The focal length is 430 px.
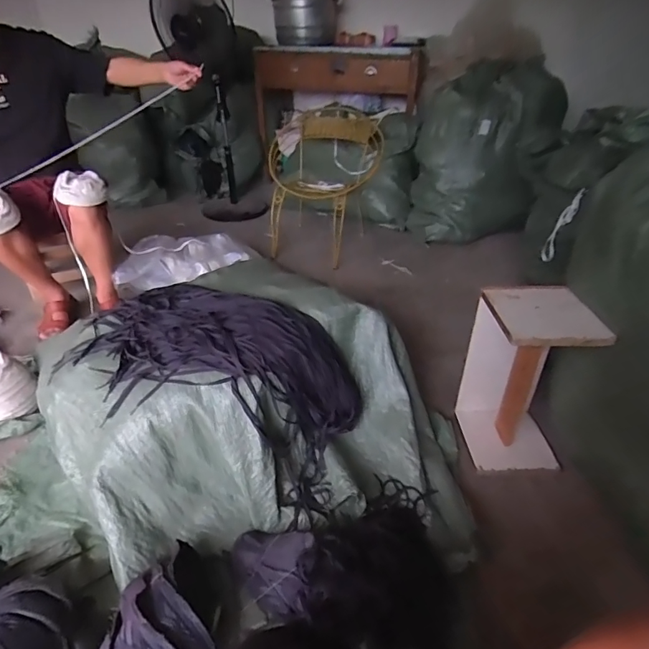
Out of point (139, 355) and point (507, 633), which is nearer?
point (507, 633)

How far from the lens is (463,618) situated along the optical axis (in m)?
0.785

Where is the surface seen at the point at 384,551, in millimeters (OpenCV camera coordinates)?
(115, 434, 829)

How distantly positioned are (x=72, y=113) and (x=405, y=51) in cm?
178.7

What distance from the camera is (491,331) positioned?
107.0cm

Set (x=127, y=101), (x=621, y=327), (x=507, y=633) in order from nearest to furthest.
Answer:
(x=507, y=633) < (x=621, y=327) < (x=127, y=101)

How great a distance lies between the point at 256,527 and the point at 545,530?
2.269ft

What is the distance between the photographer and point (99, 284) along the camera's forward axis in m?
1.591

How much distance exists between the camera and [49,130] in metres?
1.605

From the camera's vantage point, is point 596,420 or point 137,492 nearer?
point 137,492

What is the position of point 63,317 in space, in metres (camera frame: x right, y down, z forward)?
(-0.972, -0.024, 1.616)

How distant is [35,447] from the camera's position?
3.765ft

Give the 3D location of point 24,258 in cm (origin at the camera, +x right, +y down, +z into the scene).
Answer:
(-97.4, -21.4, 140.8)

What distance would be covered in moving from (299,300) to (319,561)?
0.566 metres

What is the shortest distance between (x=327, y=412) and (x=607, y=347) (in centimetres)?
63.9

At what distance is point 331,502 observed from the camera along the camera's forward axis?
0.969m

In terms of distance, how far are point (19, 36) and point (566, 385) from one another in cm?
196.7

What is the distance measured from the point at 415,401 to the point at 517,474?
0.308m

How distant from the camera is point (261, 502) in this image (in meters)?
0.921

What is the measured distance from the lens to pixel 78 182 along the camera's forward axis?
1.351 metres

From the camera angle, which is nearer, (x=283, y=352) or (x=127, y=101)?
(x=283, y=352)

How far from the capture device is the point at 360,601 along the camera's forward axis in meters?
0.766

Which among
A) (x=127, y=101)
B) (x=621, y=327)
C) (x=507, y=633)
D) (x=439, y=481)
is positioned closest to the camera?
(x=507, y=633)
